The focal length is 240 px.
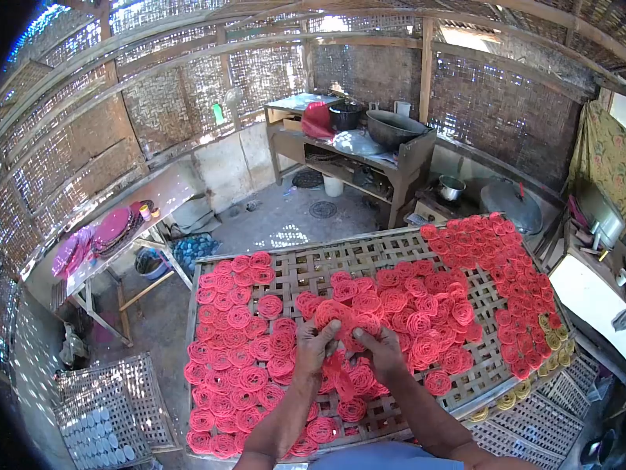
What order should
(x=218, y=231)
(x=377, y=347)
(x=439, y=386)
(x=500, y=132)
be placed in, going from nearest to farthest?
1. (x=377, y=347)
2. (x=439, y=386)
3. (x=500, y=132)
4. (x=218, y=231)

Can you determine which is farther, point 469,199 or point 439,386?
point 469,199

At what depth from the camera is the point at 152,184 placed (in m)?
1.558

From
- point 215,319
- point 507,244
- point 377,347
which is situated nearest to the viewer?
point 377,347

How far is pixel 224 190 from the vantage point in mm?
2159

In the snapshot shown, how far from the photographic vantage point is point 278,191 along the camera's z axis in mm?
2414

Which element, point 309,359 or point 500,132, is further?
point 500,132

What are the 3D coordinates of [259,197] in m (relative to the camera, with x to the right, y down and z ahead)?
(-0.548, -0.380, 2.399)

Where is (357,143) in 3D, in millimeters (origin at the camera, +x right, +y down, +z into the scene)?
(304, -637, 1572)

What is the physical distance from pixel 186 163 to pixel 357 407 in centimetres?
199.2

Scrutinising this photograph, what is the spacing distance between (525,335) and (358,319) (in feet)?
1.733

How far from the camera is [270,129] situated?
6.715 feet

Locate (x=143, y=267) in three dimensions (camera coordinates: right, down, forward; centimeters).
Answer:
(-145.3, 27.5, 165.4)

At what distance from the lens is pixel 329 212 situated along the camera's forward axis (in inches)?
84.37

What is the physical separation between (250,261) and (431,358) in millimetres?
561

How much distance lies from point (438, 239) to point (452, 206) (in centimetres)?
80.6

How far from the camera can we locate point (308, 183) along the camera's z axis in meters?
2.432

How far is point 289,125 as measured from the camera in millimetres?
1901

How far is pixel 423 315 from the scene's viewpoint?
51.5 cm

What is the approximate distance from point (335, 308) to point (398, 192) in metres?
1.226

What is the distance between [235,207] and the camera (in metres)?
2.306

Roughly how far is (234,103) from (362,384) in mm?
2188

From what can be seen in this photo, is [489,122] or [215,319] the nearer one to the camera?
[215,319]
